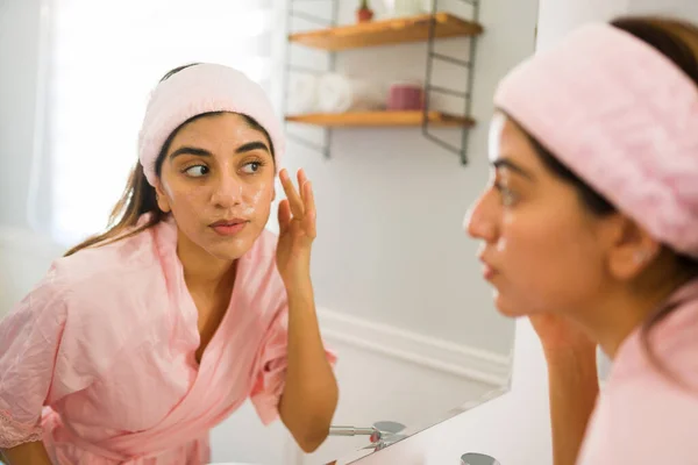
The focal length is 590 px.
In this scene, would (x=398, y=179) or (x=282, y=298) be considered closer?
(x=282, y=298)

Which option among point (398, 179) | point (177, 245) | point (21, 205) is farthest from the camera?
point (398, 179)

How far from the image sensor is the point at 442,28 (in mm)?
979

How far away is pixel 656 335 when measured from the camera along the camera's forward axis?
500mm

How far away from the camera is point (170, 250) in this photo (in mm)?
680

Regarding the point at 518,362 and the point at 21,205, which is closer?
the point at 21,205

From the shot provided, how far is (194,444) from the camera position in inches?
27.7

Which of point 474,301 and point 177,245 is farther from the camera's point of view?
point 474,301

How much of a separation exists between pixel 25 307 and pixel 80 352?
7 cm

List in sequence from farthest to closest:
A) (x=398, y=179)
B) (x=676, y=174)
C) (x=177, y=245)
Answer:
(x=398, y=179)
(x=177, y=245)
(x=676, y=174)

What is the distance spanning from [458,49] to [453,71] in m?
0.04

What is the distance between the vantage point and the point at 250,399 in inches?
29.5

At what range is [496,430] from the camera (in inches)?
42.4

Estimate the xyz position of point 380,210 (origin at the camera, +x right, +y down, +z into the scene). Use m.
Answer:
(0.05, -0.03, 0.95)

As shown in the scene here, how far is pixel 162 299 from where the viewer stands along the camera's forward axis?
68 centimetres

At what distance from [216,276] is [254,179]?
14 centimetres

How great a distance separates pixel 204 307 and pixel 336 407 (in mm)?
246

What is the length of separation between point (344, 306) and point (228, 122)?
13.2 inches

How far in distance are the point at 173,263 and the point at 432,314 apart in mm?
491

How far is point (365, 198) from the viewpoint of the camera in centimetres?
91

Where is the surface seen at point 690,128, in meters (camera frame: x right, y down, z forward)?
(0.25, -0.08, 0.44)

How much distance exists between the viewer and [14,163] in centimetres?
54

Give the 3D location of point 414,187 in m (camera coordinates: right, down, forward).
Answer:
(0.11, -0.07, 0.98)
